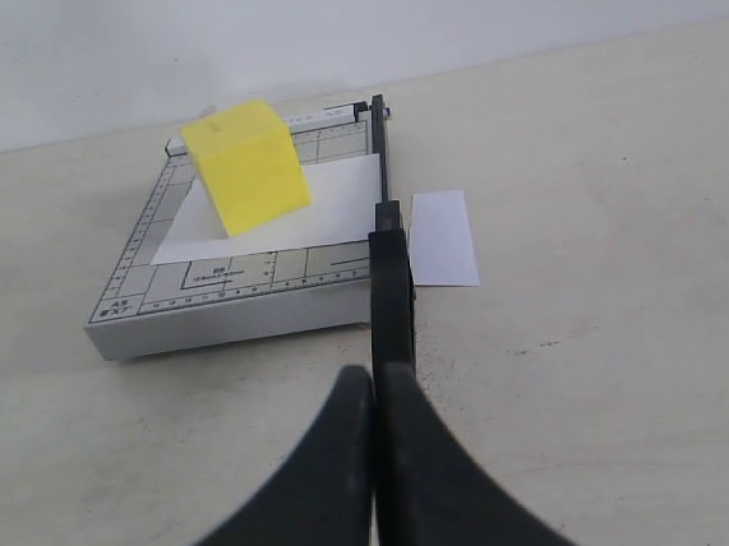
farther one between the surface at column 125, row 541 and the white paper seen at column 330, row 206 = the white paper seen at column 330, row 206
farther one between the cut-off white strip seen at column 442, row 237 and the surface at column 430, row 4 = the surface at column 430, row 4
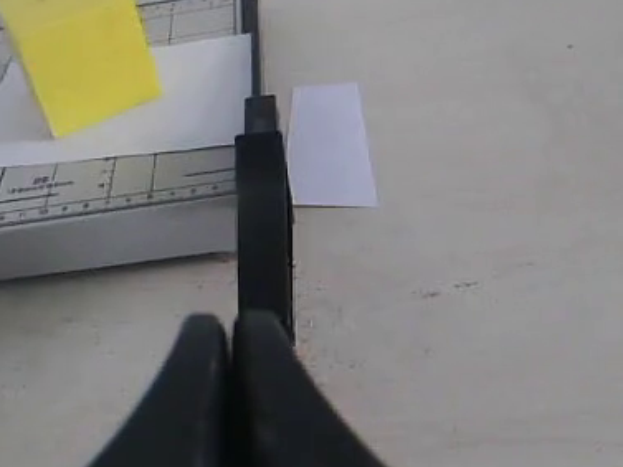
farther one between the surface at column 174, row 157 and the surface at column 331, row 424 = the surface at column 174, row 157
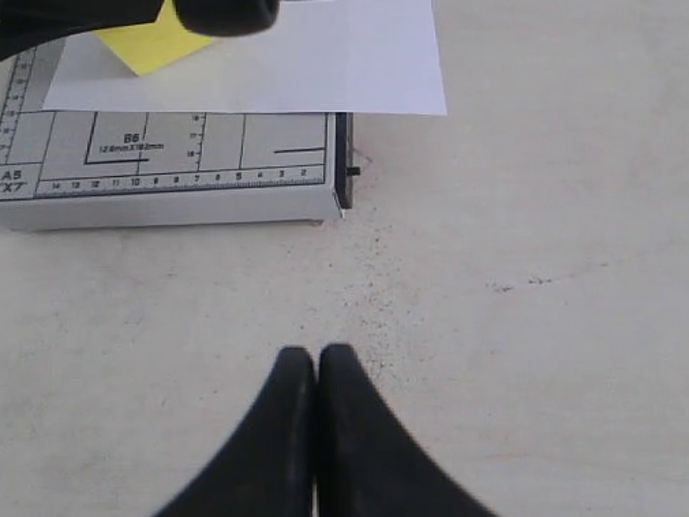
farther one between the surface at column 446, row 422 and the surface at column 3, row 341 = the surface at column 3, row 341
